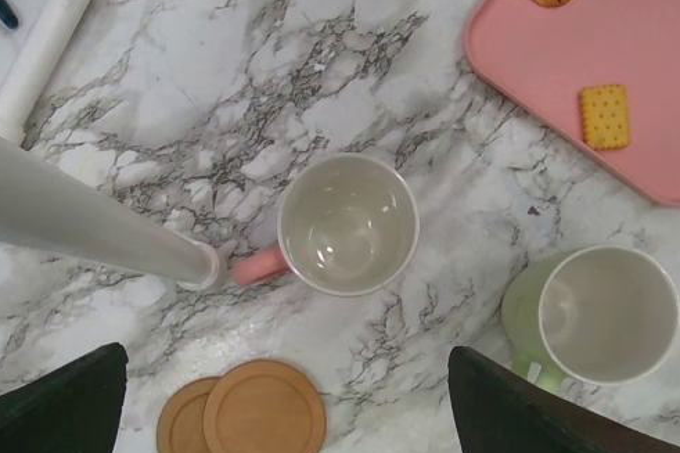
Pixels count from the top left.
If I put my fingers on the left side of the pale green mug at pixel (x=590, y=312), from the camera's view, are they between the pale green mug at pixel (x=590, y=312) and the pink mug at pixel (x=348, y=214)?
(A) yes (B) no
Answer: A
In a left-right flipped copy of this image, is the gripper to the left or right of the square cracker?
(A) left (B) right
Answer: B
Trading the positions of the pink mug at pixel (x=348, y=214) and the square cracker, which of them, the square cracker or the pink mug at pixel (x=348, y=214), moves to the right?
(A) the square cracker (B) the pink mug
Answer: B
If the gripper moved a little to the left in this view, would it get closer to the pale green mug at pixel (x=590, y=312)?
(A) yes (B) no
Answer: B
